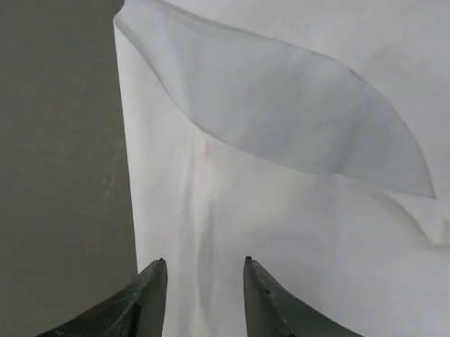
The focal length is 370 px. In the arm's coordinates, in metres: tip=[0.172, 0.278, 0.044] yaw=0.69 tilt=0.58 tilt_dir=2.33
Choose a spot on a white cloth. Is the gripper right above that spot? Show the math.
White cloth: pixel (332, 148)
Going straight down, the gripper lands at: (208, 243)
Error right in the picture ≈ 0.054 m
Error up in the picture ≈ 0.047 m
Picture right, in the arm's axes = (cos(yaw), sin(yaw)) = (cos(0.69), sin(0.69)) = (0.771, 0.637)
Picture up, in the arm's axes = (-sin(yaw), cos(yaw)) = (-0.637, 0.771)
Move = error right · picture right + error up · picture up = 0.054 · (0.771, 0.637) + 0.047 · (-0.637, 0.771) = (0.012, 0.071) m
Goal = tip + move = (0.172, 0.278) + (0.012, 0.071) = (0.184, 0.349) m
Distance to move = √(0.012² + 0.071²) = 0.072 m
Lined up (within 0.02 m)? 0.072 ≥ 0.02, so no
